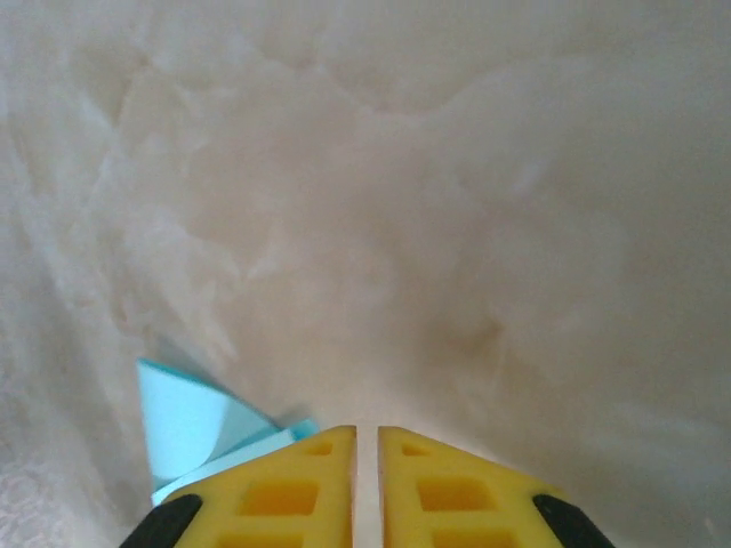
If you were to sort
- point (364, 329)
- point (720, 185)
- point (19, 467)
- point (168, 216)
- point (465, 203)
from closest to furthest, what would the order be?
point (720, 185)
point (465, 203)
point (364, 329)
point (168, 216)
point (19, 467)

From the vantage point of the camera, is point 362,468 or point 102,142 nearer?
point 362,468

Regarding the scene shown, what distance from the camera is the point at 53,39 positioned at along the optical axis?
168 mm

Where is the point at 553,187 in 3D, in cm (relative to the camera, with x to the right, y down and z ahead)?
(3.2, -1.5, 7.6)

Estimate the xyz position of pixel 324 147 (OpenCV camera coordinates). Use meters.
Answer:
(-0.009, -0.030, 0.102)

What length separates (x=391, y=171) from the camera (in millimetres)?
94

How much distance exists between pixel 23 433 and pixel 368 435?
32.0cm

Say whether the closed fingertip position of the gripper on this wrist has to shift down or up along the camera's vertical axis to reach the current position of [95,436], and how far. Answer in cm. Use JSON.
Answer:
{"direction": "down", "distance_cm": 4.6}

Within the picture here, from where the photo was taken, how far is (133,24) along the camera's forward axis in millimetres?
136

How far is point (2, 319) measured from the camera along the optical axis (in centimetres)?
28.4

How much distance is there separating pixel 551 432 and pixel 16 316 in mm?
304

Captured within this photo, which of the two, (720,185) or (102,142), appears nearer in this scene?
(720,185)

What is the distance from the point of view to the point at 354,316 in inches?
4.24

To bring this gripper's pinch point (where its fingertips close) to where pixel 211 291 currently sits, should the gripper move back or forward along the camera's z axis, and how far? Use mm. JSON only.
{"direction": "forward", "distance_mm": 47}

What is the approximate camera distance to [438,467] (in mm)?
72

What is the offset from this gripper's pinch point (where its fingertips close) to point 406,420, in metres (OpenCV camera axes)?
(0.009, -0.002, 0.012)

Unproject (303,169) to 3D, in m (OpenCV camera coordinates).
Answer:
(-0.015, -0.026, 0.108)

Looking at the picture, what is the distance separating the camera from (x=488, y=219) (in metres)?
0.084

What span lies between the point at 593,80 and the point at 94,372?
0.230 meters

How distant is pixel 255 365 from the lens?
0.135m

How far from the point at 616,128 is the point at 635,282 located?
24 mm

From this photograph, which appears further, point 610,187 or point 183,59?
point 183,59

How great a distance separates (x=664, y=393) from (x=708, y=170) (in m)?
0.035

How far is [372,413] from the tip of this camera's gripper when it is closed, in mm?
18

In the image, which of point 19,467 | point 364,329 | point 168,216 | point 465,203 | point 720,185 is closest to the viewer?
point 720,185

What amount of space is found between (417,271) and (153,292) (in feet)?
0.364

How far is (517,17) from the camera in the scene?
0.073 m
